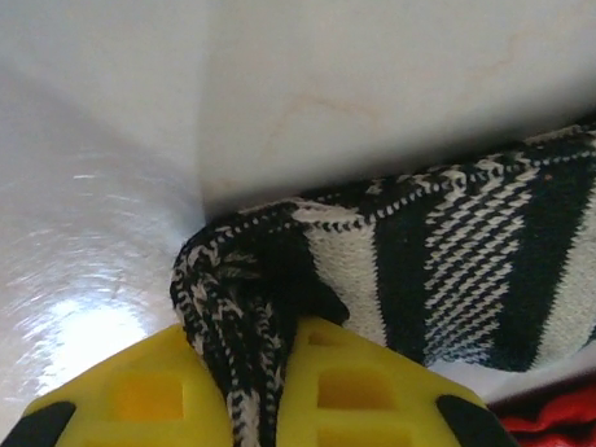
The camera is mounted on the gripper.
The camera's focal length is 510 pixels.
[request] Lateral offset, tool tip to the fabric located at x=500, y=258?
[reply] right 4.2 centimetres
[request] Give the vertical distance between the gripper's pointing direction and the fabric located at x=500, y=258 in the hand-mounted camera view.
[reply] up 1.8 centimetres
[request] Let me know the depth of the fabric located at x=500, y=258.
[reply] 8.6 centimetres
